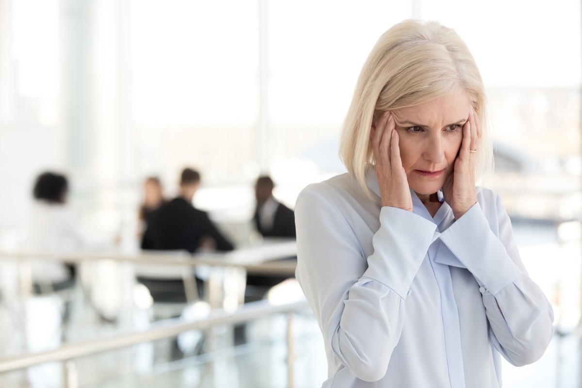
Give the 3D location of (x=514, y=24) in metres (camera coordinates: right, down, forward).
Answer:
(2.38, -1.80, 6.61)

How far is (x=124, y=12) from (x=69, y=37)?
78 cm

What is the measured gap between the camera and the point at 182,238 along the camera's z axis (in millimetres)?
5191

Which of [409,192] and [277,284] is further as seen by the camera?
[277,284]

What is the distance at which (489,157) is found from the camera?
4.63ft

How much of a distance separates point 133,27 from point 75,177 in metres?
2.07

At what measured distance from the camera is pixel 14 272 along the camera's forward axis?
22.3 feet

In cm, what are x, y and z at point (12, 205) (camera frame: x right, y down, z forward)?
(-356, 15, 795)

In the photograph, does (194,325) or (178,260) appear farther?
(178,260)

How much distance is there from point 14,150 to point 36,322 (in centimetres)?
361

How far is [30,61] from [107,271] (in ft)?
12.4

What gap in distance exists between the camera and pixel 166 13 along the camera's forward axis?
7949 mm

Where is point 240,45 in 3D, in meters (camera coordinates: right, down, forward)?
(-0.64, -1.86, 7.80)

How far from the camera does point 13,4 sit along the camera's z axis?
7.75 meters

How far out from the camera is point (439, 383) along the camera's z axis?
3.92 feet

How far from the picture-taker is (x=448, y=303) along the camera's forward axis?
1.24m

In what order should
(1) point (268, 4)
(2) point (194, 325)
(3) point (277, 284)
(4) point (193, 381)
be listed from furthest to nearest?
(1) point (268, 4) > (3) point (277, 284) > (4) point (193, 381) > (2) point (194, 325)

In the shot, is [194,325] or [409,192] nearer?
[409,192]

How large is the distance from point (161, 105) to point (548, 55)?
4.73 m

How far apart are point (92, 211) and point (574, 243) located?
5.81 meters

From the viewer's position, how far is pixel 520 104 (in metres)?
7.11

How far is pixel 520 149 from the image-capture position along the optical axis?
7441 mm

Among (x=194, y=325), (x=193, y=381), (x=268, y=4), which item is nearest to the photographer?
(x=194, y=325)
